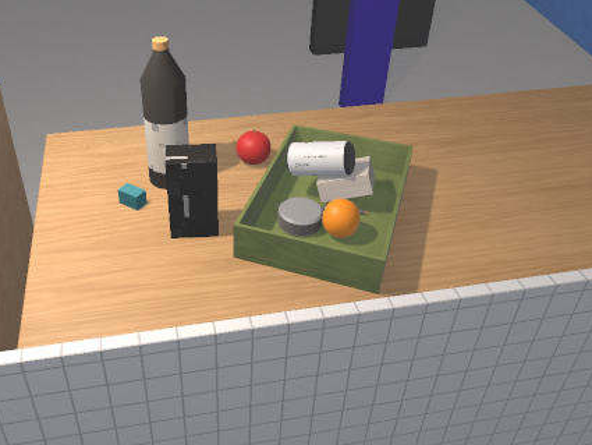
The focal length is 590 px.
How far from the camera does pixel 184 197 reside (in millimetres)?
1049

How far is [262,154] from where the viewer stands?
4.200 ft

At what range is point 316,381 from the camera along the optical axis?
834 mm

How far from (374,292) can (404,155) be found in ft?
1.234

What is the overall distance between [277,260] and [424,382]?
308mm

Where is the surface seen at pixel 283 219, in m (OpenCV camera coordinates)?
(-0.025, -0.007, 1.119)

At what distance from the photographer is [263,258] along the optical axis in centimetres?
105.6

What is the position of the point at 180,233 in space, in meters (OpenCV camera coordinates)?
(-0.217, 0.020, 1.099)

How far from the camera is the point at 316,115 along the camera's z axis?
1516 millimetres

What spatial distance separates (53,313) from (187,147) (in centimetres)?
36.1

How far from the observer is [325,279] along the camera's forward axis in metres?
1.044

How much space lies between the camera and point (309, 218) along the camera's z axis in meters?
1.118

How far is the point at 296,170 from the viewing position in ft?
3.841

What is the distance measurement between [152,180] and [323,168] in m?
0.364

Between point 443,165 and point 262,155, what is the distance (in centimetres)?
40.6

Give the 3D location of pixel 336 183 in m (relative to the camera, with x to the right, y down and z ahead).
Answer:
(0.076, -0.077, 1.163)

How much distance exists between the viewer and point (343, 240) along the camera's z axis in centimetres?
112.9
